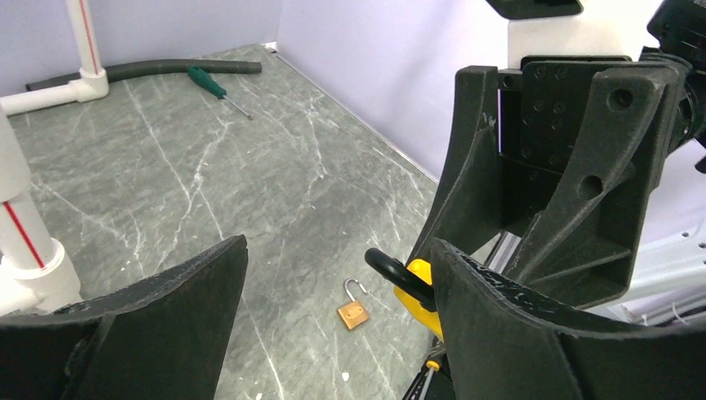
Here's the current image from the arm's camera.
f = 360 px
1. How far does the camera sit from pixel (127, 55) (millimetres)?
The depth of pixel (127, 55) is 641 mm.
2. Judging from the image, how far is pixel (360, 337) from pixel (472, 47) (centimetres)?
The segment joining pixel (360, 337) and pixel (472, 47) has a length of 52.3 cm.
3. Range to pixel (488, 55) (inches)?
From the viewpoint of this photo, pixel (488, 55) is 24.7 in away.
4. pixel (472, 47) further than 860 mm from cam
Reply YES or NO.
NO
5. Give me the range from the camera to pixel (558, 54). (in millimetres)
In camera coordinates, pixel (558, 54) has a depth of 165 mm.
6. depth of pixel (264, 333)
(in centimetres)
From the viewpoint of this photo, pixel (264, 333) is 44.7 cm away.
